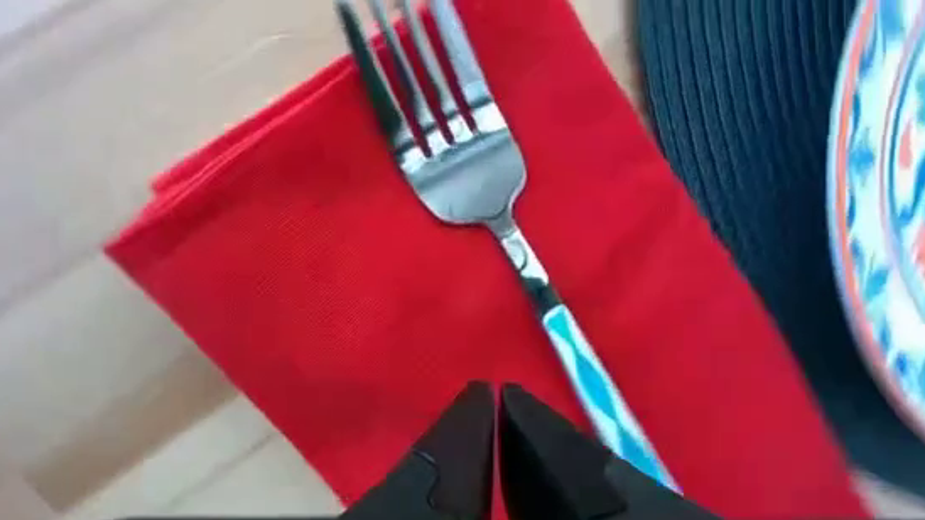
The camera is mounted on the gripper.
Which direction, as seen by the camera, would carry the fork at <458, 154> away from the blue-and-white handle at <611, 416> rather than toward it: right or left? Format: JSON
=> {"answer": "left"}
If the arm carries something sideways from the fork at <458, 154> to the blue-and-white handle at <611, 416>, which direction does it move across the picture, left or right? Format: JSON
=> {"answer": "right"}
